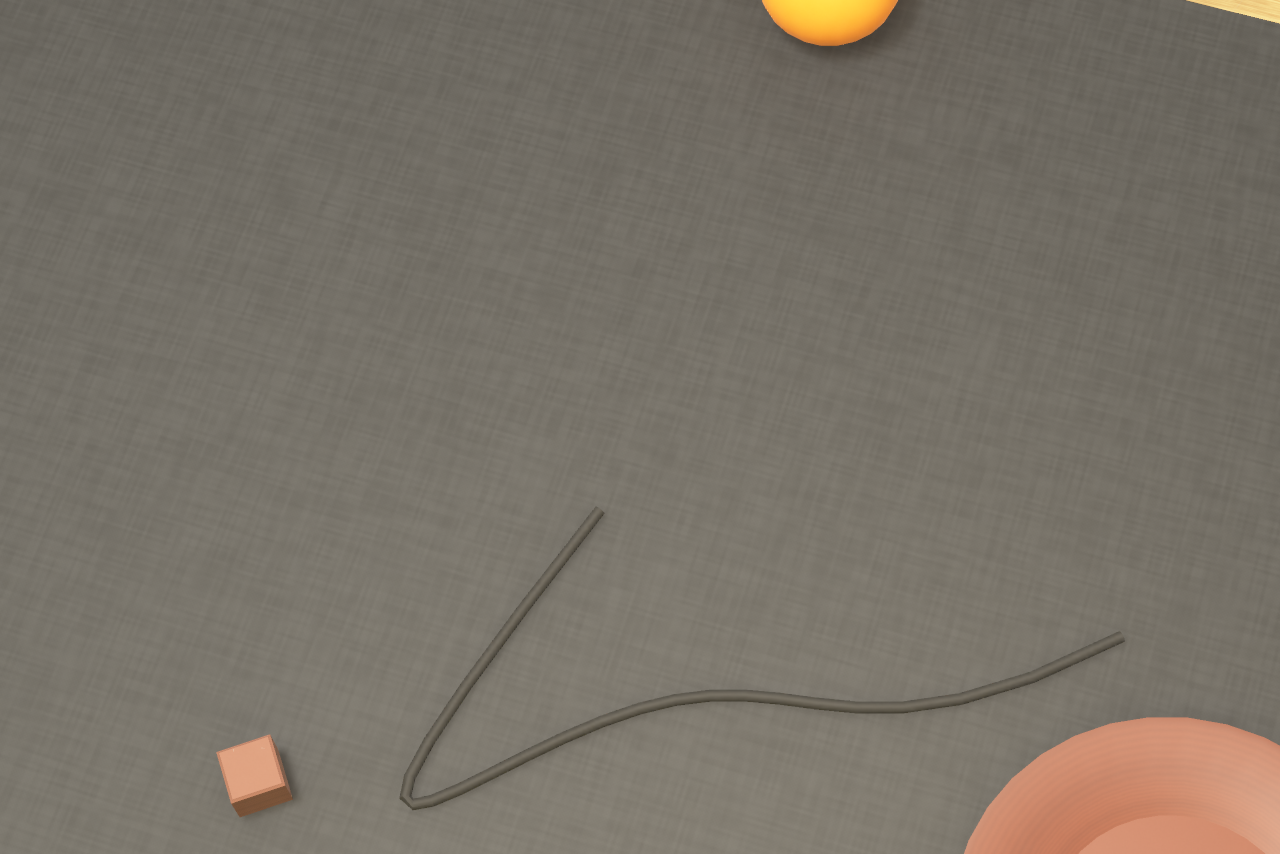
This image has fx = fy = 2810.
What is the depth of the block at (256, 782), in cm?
138.5
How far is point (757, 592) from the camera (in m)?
1.429
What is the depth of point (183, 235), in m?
1.525
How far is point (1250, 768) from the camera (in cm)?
137.0
